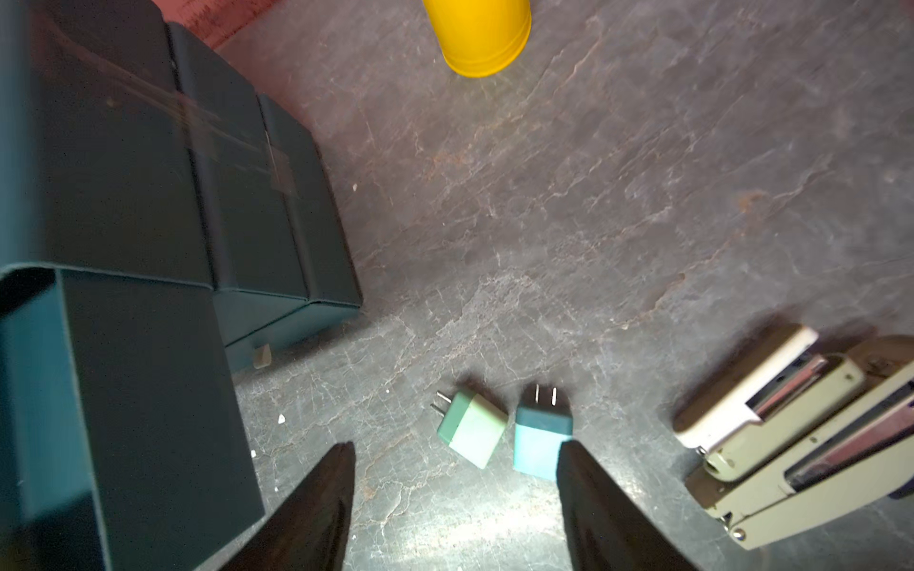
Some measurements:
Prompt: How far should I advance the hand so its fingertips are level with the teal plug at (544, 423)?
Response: Roughly 10.6 centimeters.

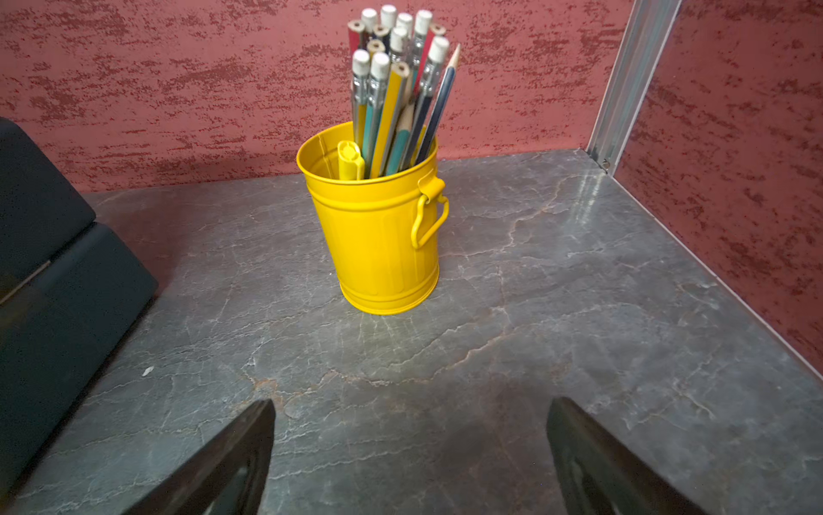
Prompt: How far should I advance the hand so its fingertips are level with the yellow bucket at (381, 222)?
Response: Roughly 10.7 centimeters.

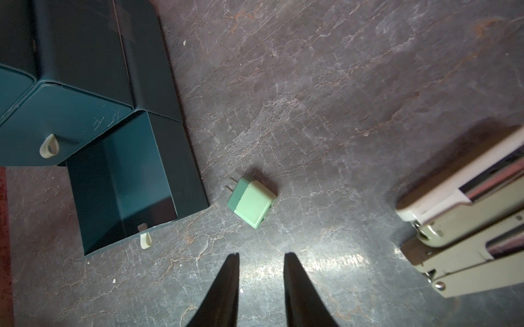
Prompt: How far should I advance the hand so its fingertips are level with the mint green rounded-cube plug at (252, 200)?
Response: Roughly 10.4 centimeters.

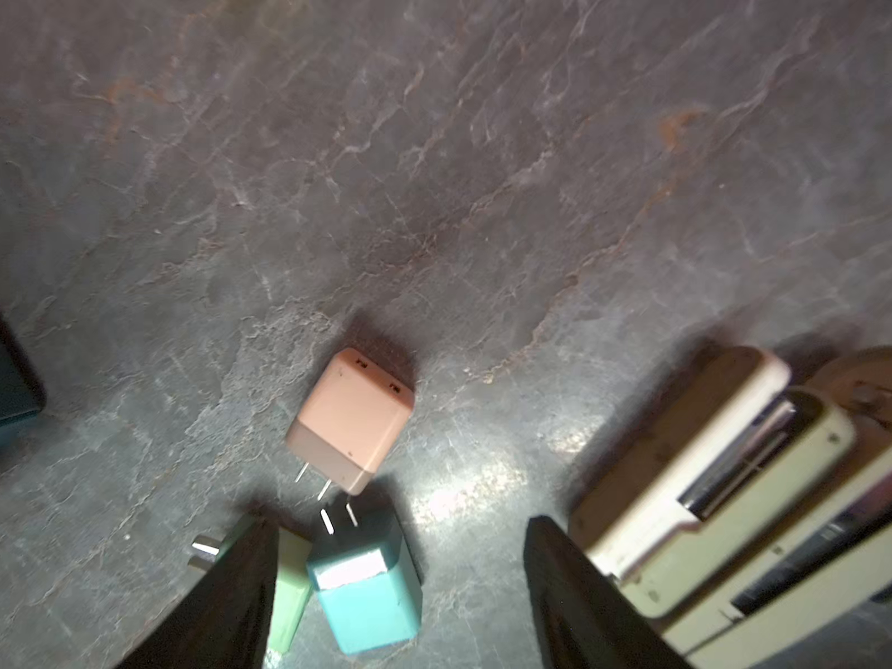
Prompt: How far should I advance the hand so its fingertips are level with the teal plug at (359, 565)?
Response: Roughly 4.0 centimeters.

